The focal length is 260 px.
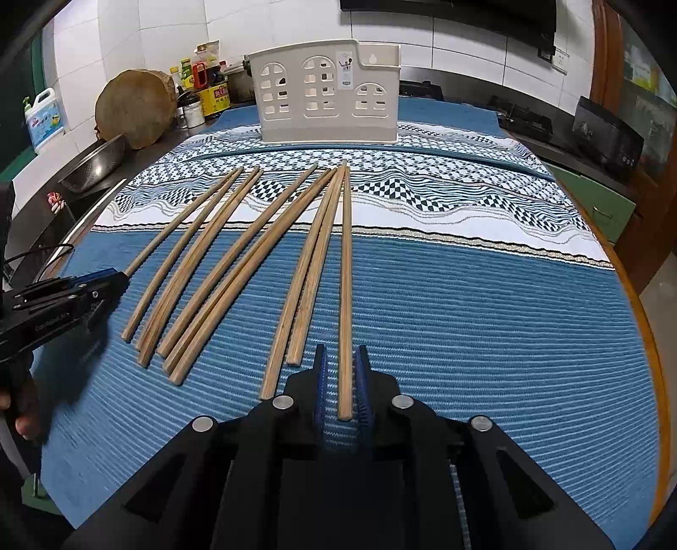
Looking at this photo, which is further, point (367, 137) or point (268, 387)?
point (367, 137)

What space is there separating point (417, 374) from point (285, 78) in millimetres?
344

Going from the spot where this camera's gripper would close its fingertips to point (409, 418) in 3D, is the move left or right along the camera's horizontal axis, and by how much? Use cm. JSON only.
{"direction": "right", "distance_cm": 2.0}

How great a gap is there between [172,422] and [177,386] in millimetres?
22

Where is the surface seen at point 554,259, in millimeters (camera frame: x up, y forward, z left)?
(25, 167, -188)

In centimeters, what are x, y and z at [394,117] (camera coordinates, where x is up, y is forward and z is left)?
(21.4, 27.0, -7.2)

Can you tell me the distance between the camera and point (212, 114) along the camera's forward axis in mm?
648

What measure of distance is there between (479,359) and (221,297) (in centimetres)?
15.7

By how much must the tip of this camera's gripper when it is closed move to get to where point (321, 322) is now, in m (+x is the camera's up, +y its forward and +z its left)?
(0.017, 0.016, 0.010)

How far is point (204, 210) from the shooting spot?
221 millimetres

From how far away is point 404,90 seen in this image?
0.632m

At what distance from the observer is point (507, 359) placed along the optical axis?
12.1 centimetres

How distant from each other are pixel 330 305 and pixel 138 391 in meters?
0.135

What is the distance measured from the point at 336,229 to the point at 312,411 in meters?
0.145

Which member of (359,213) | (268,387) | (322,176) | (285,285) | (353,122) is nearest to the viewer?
(268,387)

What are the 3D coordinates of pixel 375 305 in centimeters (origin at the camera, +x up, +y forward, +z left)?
(-1.0, 15.0, -2.2)

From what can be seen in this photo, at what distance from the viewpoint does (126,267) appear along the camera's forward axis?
0.189 m

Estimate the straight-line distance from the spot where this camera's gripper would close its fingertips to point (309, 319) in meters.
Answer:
0.029

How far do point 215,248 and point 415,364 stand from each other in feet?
0.551

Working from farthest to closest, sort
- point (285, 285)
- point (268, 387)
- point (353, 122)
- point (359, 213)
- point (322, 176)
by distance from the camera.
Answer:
1. point (353, 122)
2. point (322, 176)
3. point (359, 213)
4. point (285, 285)
5. point (268, 387)

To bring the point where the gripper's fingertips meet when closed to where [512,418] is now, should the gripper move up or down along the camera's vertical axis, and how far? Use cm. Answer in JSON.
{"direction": "down", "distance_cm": 3.1}

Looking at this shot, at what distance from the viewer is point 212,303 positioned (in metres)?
0.150

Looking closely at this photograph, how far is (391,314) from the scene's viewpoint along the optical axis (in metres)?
0.146

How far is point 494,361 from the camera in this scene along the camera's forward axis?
0.121 m

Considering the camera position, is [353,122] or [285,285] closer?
[285,285]

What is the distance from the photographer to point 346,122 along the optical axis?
0.281 metres

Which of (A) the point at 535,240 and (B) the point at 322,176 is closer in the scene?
(A) the point at 535,240
